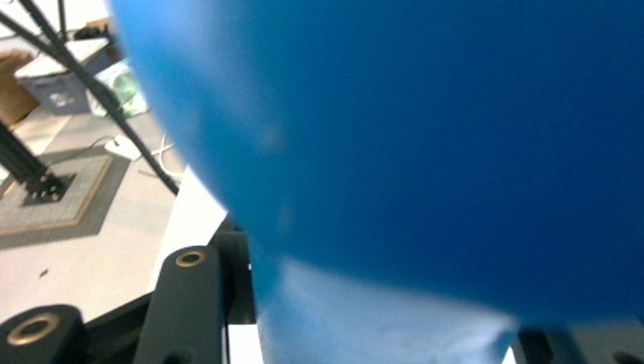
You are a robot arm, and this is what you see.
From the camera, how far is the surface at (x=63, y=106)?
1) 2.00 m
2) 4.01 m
1) 2.00 m
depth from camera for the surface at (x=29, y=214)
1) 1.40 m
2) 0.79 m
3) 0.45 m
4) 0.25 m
1) 1.40 m
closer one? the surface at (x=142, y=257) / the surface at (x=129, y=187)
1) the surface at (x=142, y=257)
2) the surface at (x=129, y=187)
1) the surface at (x=142, y=257)
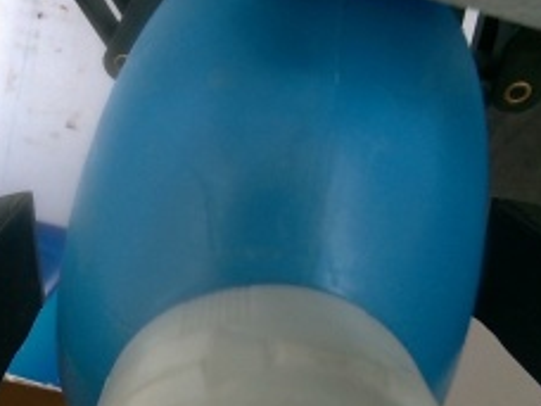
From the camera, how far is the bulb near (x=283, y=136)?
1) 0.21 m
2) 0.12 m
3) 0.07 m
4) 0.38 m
3) 0.07 m
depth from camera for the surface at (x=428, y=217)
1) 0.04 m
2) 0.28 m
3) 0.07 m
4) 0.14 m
3) 0.07 m
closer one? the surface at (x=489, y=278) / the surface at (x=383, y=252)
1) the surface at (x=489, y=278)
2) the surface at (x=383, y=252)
2) the surface at (x=383, y=252)
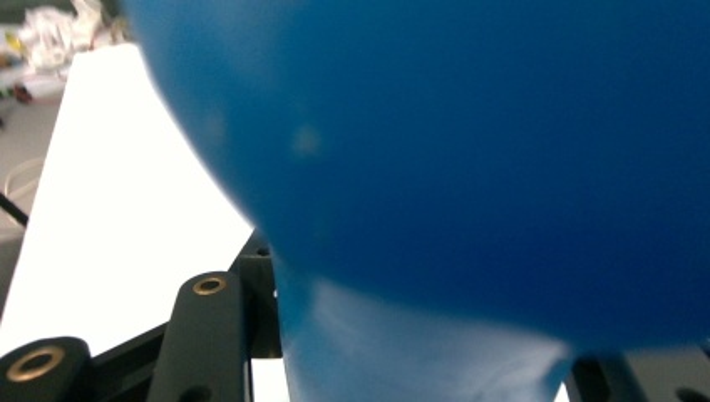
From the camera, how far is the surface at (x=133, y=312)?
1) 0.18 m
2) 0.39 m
1) 0.18 m
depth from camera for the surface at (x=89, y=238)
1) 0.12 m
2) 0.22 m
2) 0.22 m
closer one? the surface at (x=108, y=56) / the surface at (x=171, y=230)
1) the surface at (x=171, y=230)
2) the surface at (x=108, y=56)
1) the surface at (x=171, y=230)
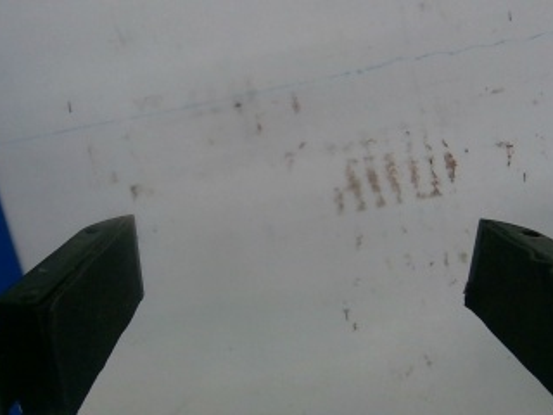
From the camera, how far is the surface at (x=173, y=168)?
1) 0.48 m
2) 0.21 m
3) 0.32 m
2) 0.21 m
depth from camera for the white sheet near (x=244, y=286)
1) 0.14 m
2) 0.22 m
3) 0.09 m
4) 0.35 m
2) 0.22 m
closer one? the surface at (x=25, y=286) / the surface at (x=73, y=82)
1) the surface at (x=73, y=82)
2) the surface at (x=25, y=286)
2) the surface at (x=25, y=286)
